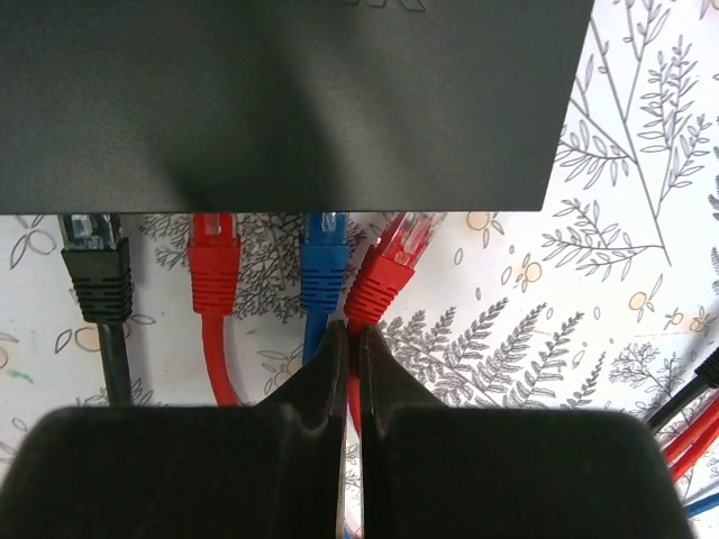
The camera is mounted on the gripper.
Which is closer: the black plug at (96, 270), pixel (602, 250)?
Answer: I'd say the black plug at (96, 270).
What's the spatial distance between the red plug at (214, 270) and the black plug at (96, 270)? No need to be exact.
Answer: My estimate is 1 inch.
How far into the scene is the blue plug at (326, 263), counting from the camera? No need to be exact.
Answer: 5 inches.
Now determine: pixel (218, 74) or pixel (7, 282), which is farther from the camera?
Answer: Pixel (7, 282), by depth.
